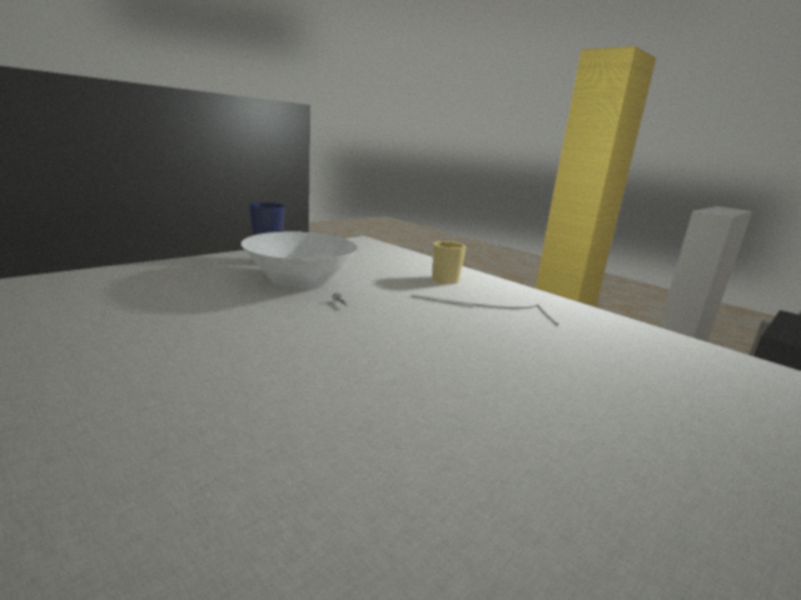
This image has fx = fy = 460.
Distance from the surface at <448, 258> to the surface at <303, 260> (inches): 10.9
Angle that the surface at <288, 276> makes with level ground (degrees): 52
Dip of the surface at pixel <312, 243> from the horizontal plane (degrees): 54
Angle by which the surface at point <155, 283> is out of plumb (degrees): 90
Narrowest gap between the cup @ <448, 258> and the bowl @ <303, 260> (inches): 5.8
